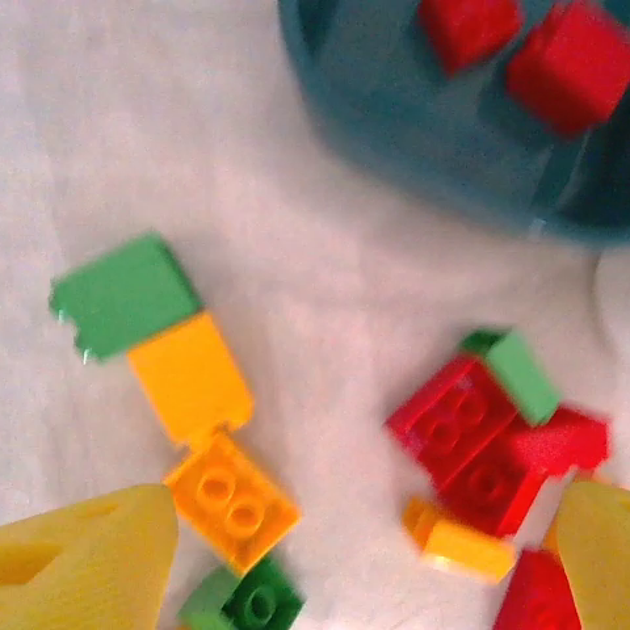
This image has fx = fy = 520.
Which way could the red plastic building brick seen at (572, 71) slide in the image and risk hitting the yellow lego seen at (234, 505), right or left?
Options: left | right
left
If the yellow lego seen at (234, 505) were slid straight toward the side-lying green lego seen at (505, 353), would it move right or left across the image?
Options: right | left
right
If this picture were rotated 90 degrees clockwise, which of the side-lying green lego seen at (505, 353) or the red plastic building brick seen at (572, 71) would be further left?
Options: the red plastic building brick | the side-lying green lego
the side-lying green lego
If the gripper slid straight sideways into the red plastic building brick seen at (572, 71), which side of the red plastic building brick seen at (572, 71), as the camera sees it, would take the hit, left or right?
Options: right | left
left
